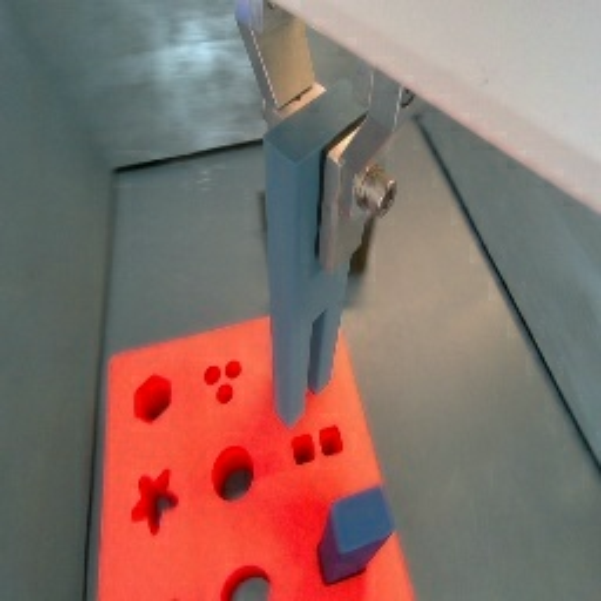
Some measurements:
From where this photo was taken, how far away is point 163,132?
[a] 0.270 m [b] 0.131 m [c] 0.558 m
c
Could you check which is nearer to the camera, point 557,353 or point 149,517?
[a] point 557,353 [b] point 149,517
b
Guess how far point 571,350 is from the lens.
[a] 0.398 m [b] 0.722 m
a
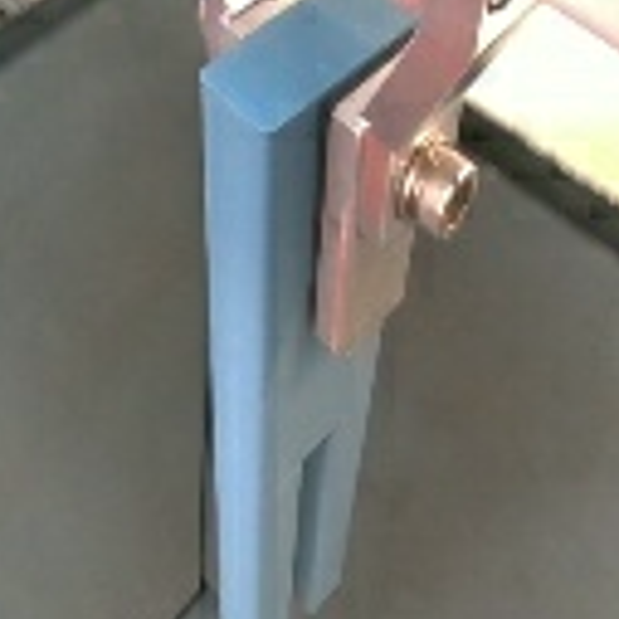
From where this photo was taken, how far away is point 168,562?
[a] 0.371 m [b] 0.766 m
a
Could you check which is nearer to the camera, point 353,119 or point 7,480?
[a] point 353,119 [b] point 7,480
a
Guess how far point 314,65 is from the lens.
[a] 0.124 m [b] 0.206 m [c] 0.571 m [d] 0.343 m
a
